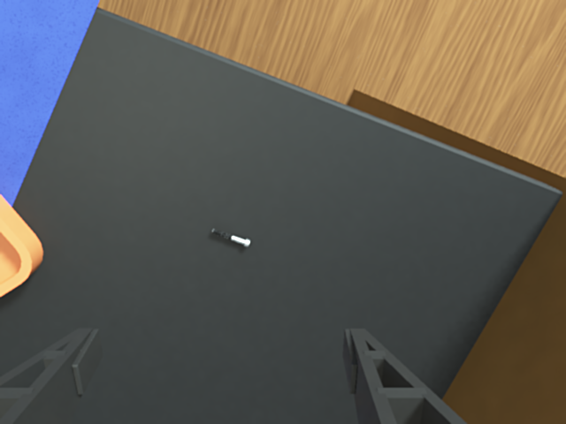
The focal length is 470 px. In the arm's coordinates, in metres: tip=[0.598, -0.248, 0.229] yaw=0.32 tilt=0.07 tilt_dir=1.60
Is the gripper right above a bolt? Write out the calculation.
Bolt: pixel (233, 238)
Where the gripper would land: (249, 177)
Offset right in the image ≈ -0.012 m
Offset up in the image ≈ -0.046 m
Image right, in the arm's axes = (cos(yaw), sin(yaw)) = (cos(0.32), sin(0.32)) = (0.949, 0.315)
Image up, in the arm's axes = (-sin(yaw), cos(yaw)) = (-0.315, 0.949)
Move = offset right × image right + offset up × image up = -0.012 × (0.949, 0.315) + (-0.046) × (-0.315, 0.949) = (0.003, -0.047) m
Target = tip + move = (0.598, -0.248) + (0.003, -0.047) = (0.601, -0.295) m
Length of the move = √(0.003² + (-0.047)²) = 0.047 m
Lined up (within 0.02 m)? 0.047 ≥ 0.02, so no
